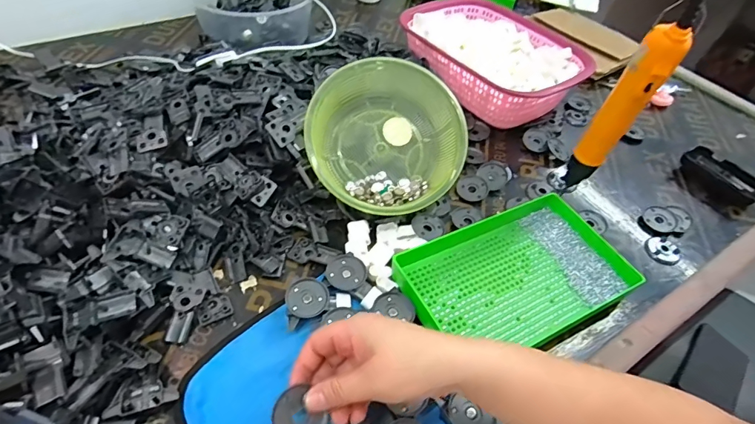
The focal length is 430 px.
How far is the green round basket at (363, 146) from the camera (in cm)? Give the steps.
Opposite edges: (304, 135), (468, 135)
True size across the view ≈ 21.0 cm
Apparent size = 468 - 304 = 164 px
Depth = focal length × true size / apparent size = 430 × 21.0 / 164 = 55.1 cm
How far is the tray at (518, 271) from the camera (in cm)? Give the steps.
Opposite edges: (420, 323), (612, 245)
True size across the view ≈ 23.2 cm
Apparent size = √((612 - 420)² + (323 - 245)²) = 207 px
Depth = focal length × true size / apparent size = 430 × 23.2 / 207 = 48.2 cm
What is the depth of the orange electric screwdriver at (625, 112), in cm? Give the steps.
Opposite edges: (679, 27), (565, 183)
True size across the view ≈ 19.6 cm
Apparent size = √((679 - 565)² + (183 - 27)²) = 193 px
Depth = focal length × true size / apparent size = 430 × 19.6 / 193 = 43.7 cm
